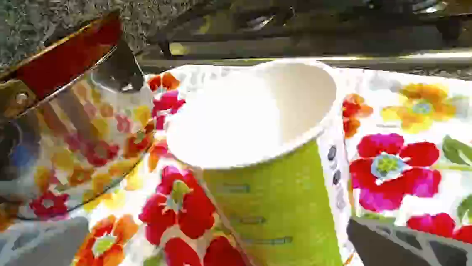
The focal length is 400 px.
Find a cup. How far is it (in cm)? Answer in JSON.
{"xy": [259, 134], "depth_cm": 22.7}
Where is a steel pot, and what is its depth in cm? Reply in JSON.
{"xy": [59, 128], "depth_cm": 31.2}
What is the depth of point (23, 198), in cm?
33.4
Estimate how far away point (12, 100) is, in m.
0.273
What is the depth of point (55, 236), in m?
0.094
